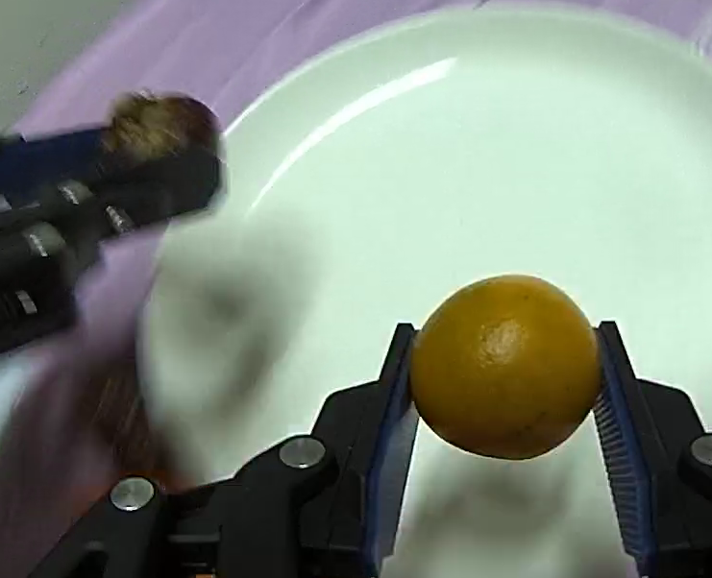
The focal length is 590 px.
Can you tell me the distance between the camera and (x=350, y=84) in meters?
0.277

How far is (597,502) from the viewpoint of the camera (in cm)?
16.3

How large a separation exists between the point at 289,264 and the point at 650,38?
0.187m

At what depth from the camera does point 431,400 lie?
0.103 metres

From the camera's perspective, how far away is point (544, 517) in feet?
0.553

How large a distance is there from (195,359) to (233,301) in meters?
0.034

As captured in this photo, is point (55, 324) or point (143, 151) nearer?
point (55, 324)

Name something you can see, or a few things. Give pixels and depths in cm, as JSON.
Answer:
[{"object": "brown fruit", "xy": [161, 127], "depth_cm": 15.7}, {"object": "plate", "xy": [520, 141], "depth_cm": 24.5}]

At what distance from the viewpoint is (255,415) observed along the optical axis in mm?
220

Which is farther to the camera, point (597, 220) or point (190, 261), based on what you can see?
point (190, 261)

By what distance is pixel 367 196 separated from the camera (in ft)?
0.847

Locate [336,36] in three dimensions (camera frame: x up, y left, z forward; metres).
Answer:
(0.153, 0.017, 0.343)

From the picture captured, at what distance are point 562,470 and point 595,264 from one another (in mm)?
79

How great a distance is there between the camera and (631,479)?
0.242 feet

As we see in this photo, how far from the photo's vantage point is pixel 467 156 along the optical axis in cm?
25.1

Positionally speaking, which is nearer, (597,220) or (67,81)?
(597,220)

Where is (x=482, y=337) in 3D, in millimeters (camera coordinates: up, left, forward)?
(-8, -21, 98)

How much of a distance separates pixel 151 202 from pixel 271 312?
4.25 inches
